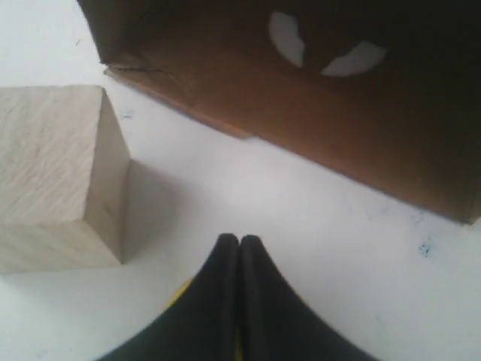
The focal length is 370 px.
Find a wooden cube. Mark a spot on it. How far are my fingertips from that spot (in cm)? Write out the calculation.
Where the fingertips would meet: at (237, 263), depth ≈ 12.0 cm
Wooden cube: at (52, 173), depth ≈ 13.7 cm
Ahead = object depth - fingertip depth = 13.7 - 12.0 = 1.7 cm
Right of the fingertips ≈ -6.8 cm
Down from the fingertips ≈ -2.9 cm
Distance = √(ahead² + right² + down²) = √(1.7² + (-6.8)² + (-2.9)²) = 7.6 cm
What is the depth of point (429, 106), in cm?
23.9
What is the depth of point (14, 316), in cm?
16.7
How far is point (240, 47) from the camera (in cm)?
25.6
